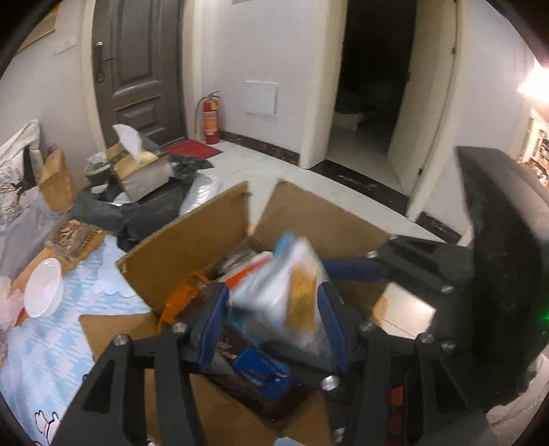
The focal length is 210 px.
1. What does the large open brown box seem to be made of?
Cardboard
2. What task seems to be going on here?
Moving packaged items at a box
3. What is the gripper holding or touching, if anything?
It seems to be holding a blurry, whitish package with some orange on it.
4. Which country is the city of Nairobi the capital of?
Nairobi is the capital of Kenya.
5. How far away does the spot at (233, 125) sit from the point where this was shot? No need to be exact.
Approx. 67 in
